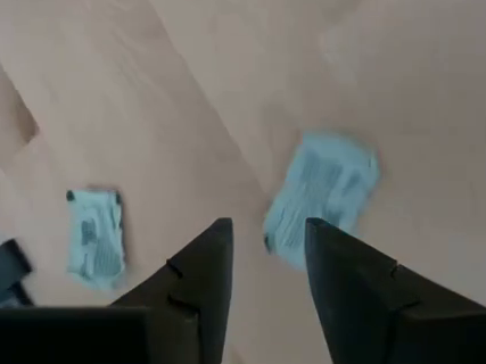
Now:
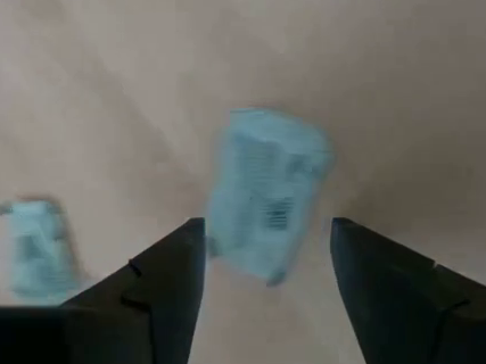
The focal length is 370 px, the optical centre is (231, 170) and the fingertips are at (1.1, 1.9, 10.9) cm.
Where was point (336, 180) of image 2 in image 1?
[382, 195]
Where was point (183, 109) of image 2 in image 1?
[261, 126]
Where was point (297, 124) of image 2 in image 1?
[356, 147]
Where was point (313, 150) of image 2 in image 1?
[366, 169]
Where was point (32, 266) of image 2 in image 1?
[88, 250]
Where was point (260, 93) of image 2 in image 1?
[330, 120]
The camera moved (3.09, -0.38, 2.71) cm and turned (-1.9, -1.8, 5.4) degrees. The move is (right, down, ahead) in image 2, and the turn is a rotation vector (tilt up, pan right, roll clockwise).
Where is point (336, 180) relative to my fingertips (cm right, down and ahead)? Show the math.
Match in image 1: (382, 195)
Lens distortion: small
Corrected for the turn = (382, 195) rotated by (1.9, 1.8, -5.4) degrees = (397, 168)
Shift in x = 397 − 336 = 61 px
Pixels from centre = 397 − 231 = 166 px
Depth = (focal length × move right − pixels from centre × move ahead) / shift = (370 × 3.09 − 166 × 2.71) / 61 = (1143.3 − 449.86) / 61 = 693.44 / 61 = 11.4 cm
Right of the camera = (x − centre x) × depth / focal length = (336 − 231) × 11.4 / 370 = 3.2 cm
Down from the camera = (y − centre y) × depth / focal length = (180 − 170) × 11.4 / 370 = 0.3 cm
From the fingertips = (right, down, depth) − fingertips = (3.2, 0.3, 11.4) − (1.1, 1.9, 10.9) = (2.1, -1.6, 0.5) cm
Would closing now pinch that exact spot? maybe
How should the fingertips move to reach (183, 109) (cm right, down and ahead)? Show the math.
Match in image 1: (261, 126)
Lens distortion: small
Corrected for the turn = (261, 126) rotated by (1.9, 1.8, -5.4) degrees = (268, 110)
Shift in x = 268 − 183 = 85 px
Pixels from centre = 268 − 231 = 37 px
Depth = (focal length × move right − pixels from centre × move ahead) / shift = (370 × 3.09 − 37 × 2.71) / 85 = (1143.3 − 100.27) / 85 = 1043.03 / 85 = 12.3 cm
Right of the camera = (x − centre x) × depth / focal length = (183 − 231) × 12.3 / 370 = -1.6 cm
Down from the camera = (y − centre y) × depth / focal length = (109 − 170) × 12.3 / 370 = -2.0 cm
From the fingertips = (right, down, depth) − fingertips = (-1.6, -2.0, 12.3) − (1.1, 1.9, 10.9) = (-2.7, -3.9, 1.4) cm
Would closing now pinch that exact spot? no
